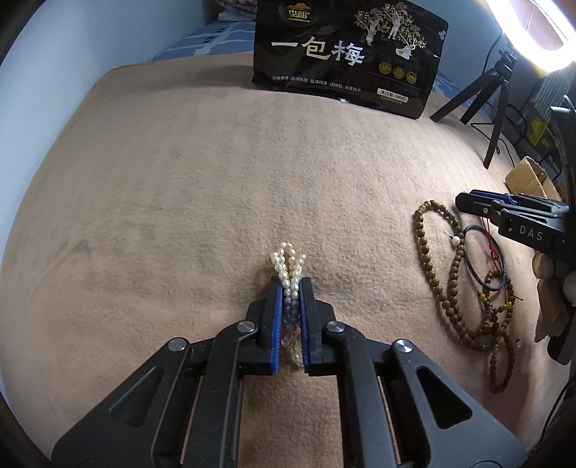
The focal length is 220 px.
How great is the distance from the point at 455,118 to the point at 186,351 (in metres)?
0.498

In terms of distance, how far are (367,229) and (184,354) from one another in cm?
13.3

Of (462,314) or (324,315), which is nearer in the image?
(324,315)

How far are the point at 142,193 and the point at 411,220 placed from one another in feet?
0.685

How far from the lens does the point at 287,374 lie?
0.323 ft

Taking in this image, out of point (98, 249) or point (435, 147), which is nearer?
point (98, 249)

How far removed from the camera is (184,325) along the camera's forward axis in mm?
104

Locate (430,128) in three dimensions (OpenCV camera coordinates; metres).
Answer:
(0.202, -0.141, 0.247)

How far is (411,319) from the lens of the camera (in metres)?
0.119

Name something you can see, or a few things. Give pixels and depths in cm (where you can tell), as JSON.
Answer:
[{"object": "lit ring light", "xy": [529, 32]}, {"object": "tan blanket", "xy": [179, 198], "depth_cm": 14.2}, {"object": "long brown bead strand", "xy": [432, 273]}, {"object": "white pearl necklace", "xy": [288, 264]}, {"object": "small pearl earring", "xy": [456, 240], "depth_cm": 15.0}]

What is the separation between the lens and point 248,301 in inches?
4.57

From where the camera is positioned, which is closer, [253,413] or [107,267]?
[253,413]

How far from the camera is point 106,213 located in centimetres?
12.7

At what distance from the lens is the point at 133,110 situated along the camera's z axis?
189mm

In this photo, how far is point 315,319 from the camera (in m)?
0.080

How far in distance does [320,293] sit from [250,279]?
41 mm

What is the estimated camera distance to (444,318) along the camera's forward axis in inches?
4.71

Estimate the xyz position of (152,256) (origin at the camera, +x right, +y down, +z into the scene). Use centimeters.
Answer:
(-8.5, 1.9, 11.9)
